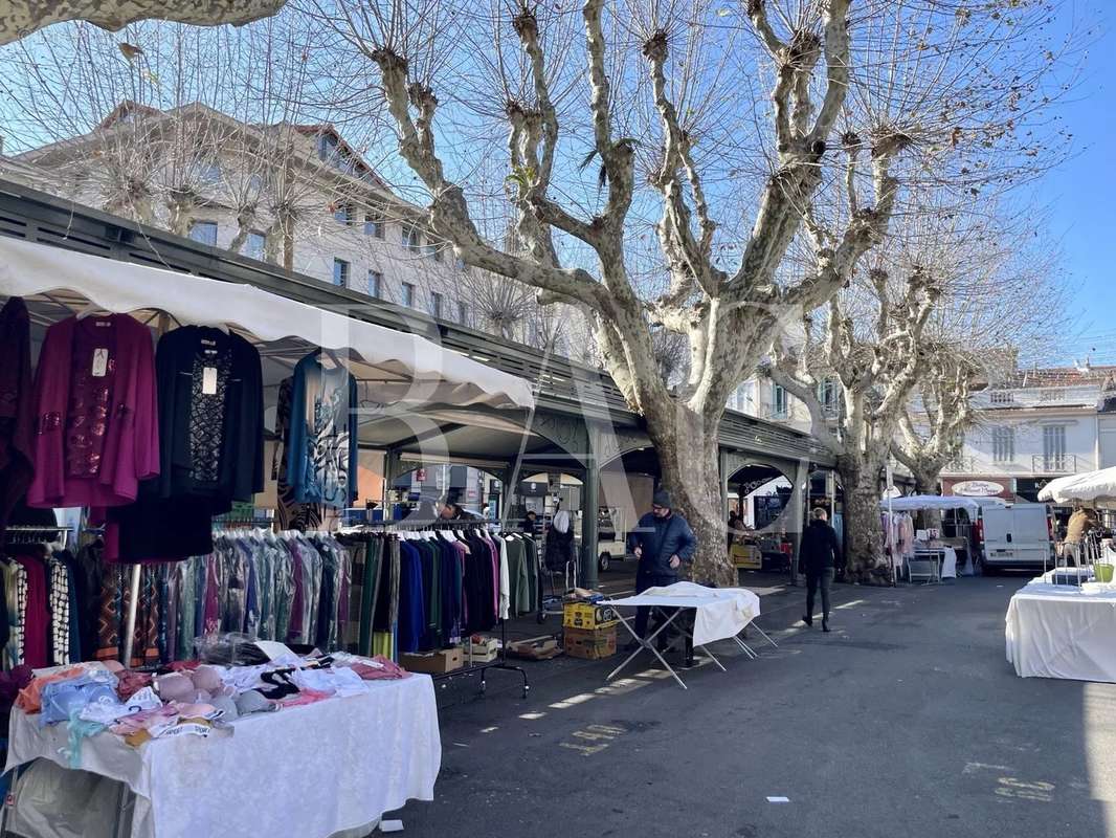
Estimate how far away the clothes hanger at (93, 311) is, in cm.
410.9
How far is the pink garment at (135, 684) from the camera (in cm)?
369.5
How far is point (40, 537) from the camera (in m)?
5.00
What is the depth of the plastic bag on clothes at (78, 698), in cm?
351.0
